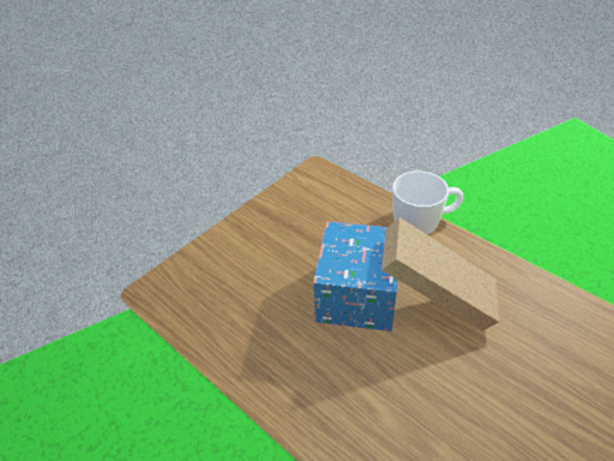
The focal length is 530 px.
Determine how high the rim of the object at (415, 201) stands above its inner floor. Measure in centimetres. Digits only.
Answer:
6.2
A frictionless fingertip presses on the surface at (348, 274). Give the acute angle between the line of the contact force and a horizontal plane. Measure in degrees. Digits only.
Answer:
90
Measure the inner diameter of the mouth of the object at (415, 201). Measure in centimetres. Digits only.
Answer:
7.9
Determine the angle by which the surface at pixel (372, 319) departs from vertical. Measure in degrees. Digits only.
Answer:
0
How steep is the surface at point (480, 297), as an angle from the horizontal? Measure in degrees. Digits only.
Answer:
35
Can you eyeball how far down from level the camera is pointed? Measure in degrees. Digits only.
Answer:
45
